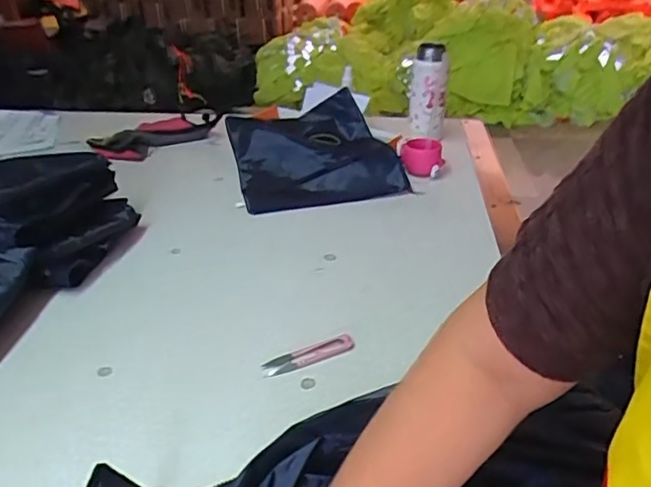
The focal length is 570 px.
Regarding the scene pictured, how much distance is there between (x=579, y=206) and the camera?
11.47 inches

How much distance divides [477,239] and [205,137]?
0.581 m

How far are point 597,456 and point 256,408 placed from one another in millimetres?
305

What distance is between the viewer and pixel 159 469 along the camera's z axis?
1.671ft

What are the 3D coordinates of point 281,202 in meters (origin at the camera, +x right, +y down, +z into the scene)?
(-0.071, -0.068, 0.938)

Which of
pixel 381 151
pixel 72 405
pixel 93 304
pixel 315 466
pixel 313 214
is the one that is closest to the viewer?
pixel 315 466

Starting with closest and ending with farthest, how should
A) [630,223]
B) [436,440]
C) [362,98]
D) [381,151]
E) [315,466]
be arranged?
[630,223] < [436,440] < [315,466] < [381,151] < [362,98]

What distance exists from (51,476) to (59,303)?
25.8 cm

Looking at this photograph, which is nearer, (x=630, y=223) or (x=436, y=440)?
(x=630, y=223)

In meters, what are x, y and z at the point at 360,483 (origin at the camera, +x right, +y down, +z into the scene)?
(0.021, 0.146, 0.350)

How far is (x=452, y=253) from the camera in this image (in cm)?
104.6

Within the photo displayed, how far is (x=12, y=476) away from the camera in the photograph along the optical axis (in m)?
0.498

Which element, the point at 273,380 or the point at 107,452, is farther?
the point at 273,380

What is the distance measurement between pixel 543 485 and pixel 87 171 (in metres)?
0.698

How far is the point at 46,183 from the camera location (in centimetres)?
79.2

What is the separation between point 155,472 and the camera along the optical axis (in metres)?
0.505

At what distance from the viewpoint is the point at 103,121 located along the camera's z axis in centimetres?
129.4

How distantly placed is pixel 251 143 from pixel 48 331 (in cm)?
55.0

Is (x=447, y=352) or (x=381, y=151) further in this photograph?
(x=381, y=151)

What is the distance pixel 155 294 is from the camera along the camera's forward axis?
77.7 cm

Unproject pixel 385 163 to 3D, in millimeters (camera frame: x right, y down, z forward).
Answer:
(103, -139, 993)

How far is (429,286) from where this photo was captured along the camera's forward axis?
103.1 centimetres

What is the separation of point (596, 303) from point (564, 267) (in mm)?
24
